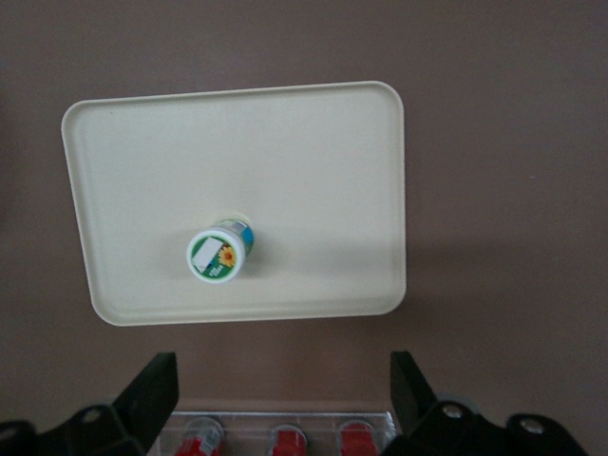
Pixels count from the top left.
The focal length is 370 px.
Measure the width of the tray from the image.
A) 273 mm
B) 400 mm
A
How far off is the green gum from whoever took this picture?
A) 354 mm
B) 246 mm
A
Estimate the physical length of the tray from the picture.
A) 199 mm
B) 755 mm
C) 387 mm
C
